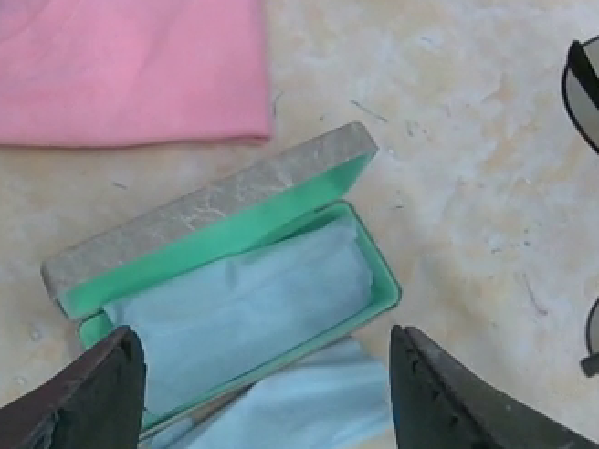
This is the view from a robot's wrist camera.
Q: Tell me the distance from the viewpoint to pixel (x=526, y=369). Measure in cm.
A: Approx. 39.2 cm
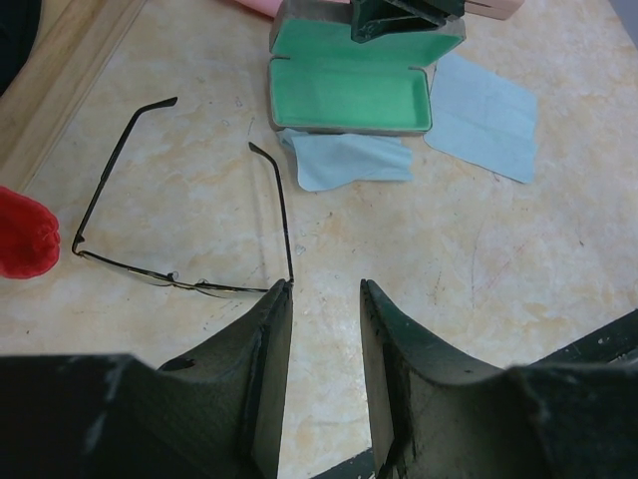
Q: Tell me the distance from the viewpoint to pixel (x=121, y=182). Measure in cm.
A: Approx. 30.1 cm
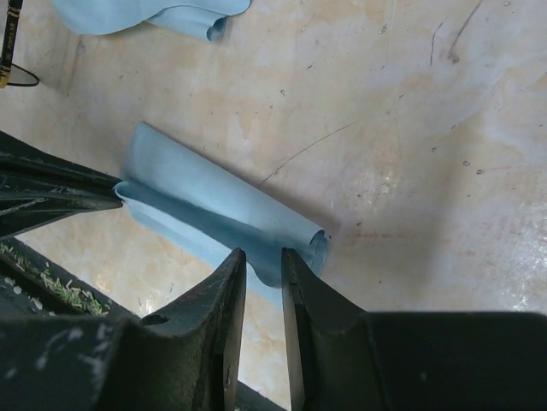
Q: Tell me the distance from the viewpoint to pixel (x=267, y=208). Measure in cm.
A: Approx. 15.9 cm
